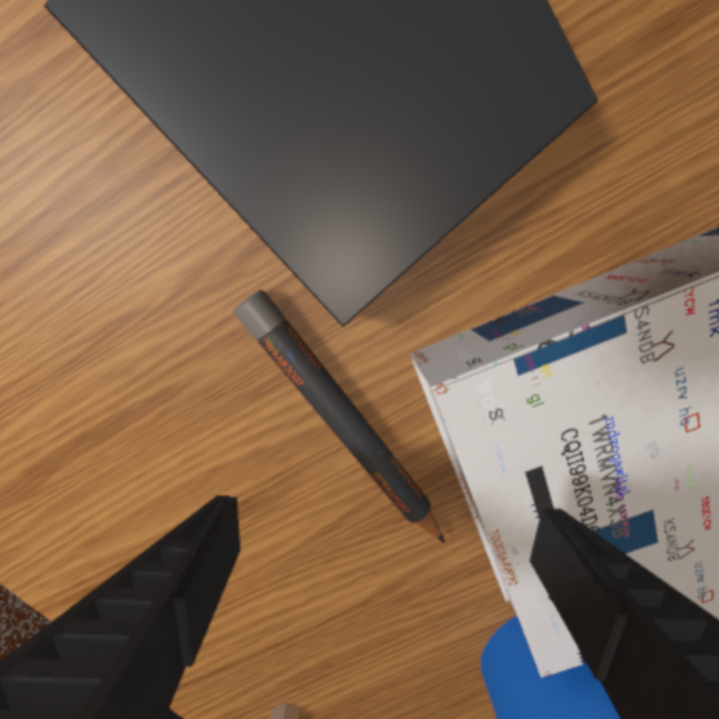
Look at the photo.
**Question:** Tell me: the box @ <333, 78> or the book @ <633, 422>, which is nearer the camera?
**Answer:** the box

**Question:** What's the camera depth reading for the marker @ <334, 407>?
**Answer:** 11.9 cm

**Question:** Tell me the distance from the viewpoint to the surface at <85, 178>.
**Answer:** 10.3 cm

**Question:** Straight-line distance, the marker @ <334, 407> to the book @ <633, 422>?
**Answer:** 9.6 cm

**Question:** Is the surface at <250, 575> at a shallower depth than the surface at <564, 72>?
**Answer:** no

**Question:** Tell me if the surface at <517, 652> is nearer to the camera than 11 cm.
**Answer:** no

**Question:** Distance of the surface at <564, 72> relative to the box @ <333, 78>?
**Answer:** 5.6 cm

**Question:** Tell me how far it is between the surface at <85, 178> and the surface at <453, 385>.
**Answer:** 12.9 cm

